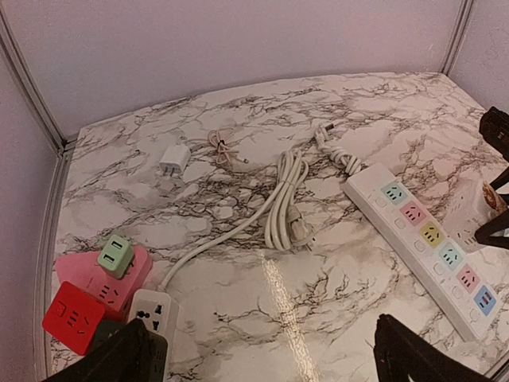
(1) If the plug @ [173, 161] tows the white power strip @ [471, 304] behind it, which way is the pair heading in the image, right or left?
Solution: Left.
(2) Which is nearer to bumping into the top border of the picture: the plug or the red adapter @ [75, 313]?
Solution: The plug.
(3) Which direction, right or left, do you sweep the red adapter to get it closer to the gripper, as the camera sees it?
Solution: Right.
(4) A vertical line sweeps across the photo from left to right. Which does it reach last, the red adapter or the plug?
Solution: The plug.
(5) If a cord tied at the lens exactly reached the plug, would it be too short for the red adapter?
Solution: No.
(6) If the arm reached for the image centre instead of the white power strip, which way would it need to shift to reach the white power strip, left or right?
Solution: Right.
